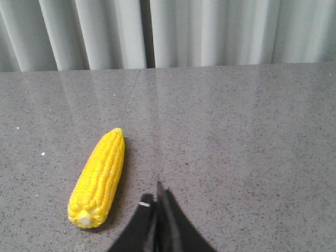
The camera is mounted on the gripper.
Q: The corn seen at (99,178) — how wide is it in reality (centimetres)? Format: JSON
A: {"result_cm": 4.6}
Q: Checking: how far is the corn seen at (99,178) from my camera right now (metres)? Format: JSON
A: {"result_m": 0.345}
